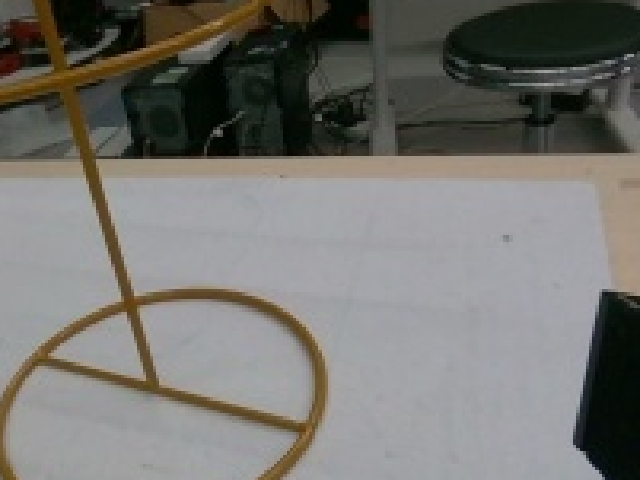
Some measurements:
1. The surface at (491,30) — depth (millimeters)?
1230
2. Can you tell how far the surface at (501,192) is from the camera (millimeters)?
453
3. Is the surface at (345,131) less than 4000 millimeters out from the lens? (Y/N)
Y.
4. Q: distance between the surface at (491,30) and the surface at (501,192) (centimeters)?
85.5
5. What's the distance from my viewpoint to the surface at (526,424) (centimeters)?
29.2
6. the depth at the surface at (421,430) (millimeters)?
290
